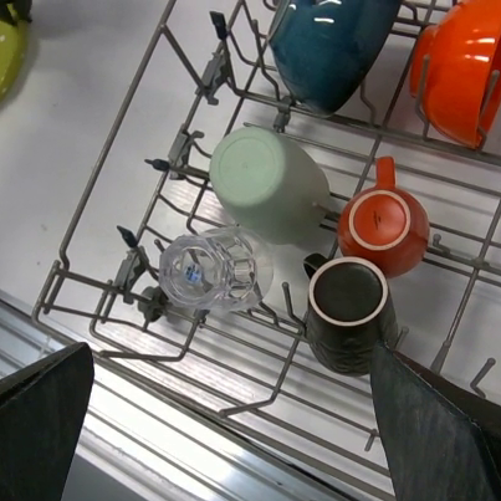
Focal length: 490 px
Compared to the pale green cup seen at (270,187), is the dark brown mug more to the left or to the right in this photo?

Right

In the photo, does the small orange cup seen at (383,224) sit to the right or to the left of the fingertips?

Right

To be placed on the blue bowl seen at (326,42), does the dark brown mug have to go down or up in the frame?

Up

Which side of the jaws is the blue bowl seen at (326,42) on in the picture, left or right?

Right

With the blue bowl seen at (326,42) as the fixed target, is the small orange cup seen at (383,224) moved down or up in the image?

Up

